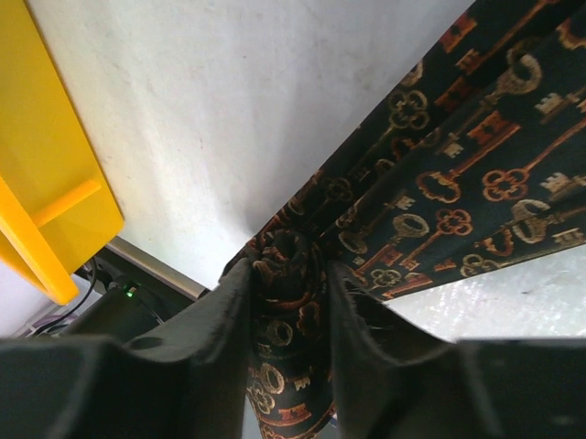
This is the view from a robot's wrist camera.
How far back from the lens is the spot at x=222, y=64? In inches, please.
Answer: 5.2 in
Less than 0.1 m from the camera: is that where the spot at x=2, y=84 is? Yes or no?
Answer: no
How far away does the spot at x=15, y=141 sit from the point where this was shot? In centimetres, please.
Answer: 18.0 cm
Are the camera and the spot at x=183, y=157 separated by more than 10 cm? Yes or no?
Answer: yes
